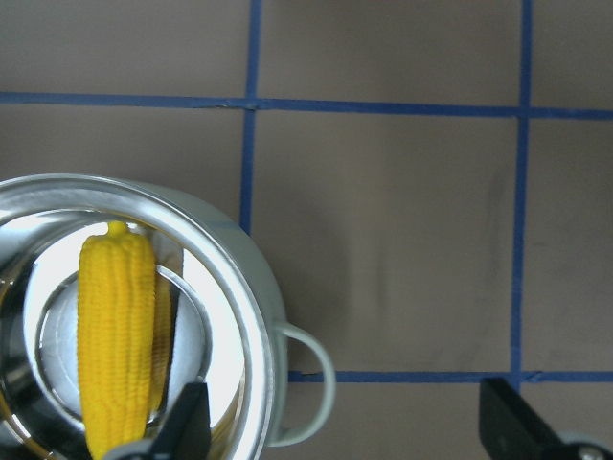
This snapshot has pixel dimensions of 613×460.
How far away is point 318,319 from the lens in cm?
39.1

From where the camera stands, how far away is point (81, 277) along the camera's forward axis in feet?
0.98

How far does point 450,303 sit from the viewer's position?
15.58 inches

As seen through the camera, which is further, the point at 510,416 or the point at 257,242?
the point at 257,242

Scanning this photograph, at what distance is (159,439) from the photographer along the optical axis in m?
0.11

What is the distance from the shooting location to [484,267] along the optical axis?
0.40 metres

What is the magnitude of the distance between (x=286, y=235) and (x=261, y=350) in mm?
146

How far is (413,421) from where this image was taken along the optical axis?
0.40 m

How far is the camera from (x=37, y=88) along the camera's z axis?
0.38 metres

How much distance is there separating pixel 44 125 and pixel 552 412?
1.690ft

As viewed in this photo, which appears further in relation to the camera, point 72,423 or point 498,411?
point 72,423

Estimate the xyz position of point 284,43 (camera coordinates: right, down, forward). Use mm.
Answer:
(-20, -165, 389)

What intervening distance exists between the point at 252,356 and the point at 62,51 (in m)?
0.31

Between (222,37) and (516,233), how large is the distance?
1.023 ft

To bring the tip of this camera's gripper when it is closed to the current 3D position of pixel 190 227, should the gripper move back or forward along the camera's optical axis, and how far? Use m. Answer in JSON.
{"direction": "forward", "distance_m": 0.098}

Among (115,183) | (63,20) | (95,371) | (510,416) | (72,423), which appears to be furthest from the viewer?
(63,20)

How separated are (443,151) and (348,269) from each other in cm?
13.5

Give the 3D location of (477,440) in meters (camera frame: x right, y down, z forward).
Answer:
(0.152, 0.187, 0.398)

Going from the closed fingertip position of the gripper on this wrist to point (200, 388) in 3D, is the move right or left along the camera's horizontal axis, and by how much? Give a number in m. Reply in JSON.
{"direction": "left", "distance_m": 0.046}

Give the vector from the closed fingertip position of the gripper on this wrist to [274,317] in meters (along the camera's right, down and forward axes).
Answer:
(-0.033, -0.004, 0.119)

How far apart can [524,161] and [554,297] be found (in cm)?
12.5

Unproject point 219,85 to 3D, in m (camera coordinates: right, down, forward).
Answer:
(-0.077, -0.127, 0.387)

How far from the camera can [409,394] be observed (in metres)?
0.40

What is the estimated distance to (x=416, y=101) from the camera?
1.291ft

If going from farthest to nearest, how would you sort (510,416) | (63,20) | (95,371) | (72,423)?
(63,20) → (72,423) → (95,371) → (510,416)

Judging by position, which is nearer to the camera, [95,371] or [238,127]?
[95,371]

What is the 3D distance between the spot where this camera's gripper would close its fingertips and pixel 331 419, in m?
0.26
